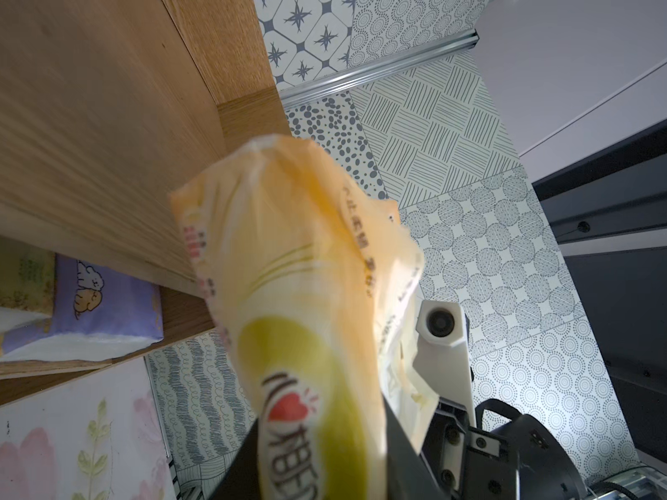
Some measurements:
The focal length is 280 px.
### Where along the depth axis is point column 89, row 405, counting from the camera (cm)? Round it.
41

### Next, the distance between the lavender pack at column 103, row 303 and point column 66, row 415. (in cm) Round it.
32

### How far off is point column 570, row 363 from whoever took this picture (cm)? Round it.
65

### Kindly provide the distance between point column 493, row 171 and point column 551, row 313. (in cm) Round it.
33

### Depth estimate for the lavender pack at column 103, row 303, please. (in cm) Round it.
20

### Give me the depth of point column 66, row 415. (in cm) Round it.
38

